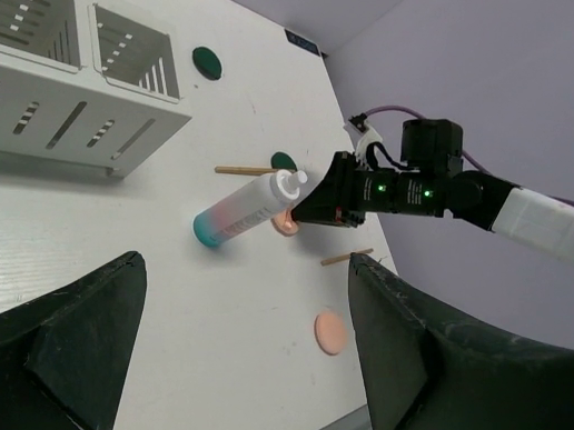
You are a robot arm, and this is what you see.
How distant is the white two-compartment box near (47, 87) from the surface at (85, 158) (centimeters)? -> Somewhere around 11.3 centimeters.
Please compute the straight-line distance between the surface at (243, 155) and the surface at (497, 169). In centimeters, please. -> Roughly 45.4 centimeters.
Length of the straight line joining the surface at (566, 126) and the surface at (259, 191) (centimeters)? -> Somewhere around 55.7 centimeters.
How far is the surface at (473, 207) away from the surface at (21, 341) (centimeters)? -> I'd say 48.9 centimeters.
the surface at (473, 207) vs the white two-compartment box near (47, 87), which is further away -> The surface at (473, 207) is further away.
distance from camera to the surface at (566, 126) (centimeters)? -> I'd say 71.5 centimeters.
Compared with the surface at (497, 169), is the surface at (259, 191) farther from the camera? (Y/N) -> N
